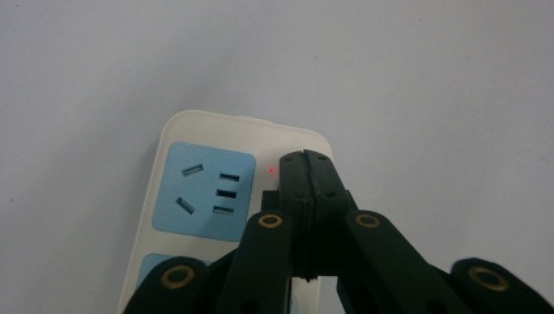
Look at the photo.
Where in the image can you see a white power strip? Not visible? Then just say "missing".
(x=196, y=196)
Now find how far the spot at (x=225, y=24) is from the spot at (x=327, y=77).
2.5 inches
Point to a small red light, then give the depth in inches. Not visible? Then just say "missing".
(x=271, y=172), 4.5 inches
